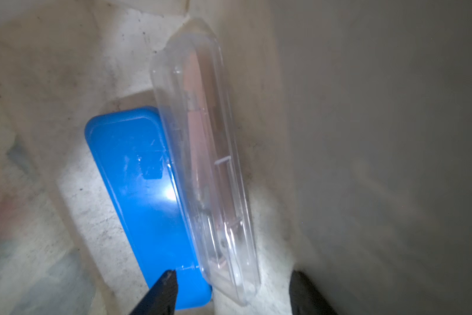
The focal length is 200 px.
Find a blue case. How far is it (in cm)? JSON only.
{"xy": [126, 140], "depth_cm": 11.2}
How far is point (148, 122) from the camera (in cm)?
10.9
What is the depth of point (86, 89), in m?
0.12
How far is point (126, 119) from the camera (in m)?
0.11
